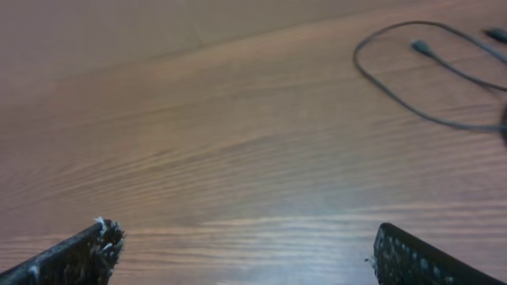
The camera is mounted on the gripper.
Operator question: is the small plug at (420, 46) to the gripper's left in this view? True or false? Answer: False
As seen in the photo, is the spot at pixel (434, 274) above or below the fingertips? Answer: Below
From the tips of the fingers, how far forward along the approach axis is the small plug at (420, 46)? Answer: About 13.7 in
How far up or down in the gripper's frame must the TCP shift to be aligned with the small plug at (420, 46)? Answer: 1.6 in up
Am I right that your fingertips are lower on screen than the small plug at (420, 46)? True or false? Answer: True
